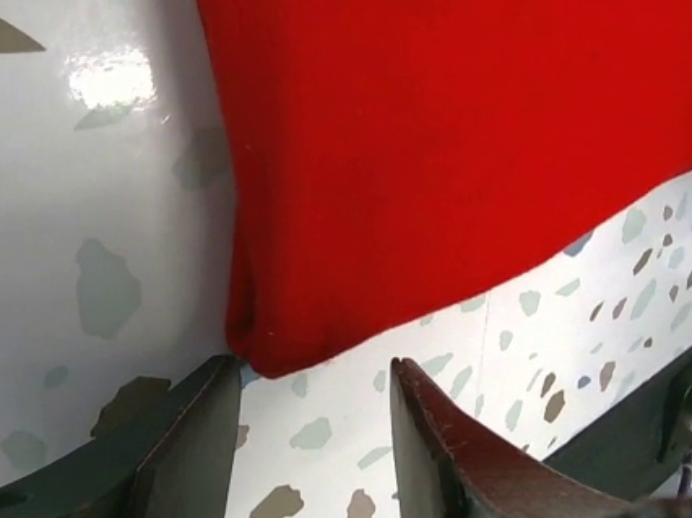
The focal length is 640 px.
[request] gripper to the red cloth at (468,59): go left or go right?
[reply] Right.
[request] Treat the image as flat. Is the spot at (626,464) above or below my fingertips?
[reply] Below.
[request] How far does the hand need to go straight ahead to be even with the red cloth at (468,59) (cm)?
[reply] ~5 centimetres.
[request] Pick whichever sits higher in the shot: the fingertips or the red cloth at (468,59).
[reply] The red cloth at (468,59).
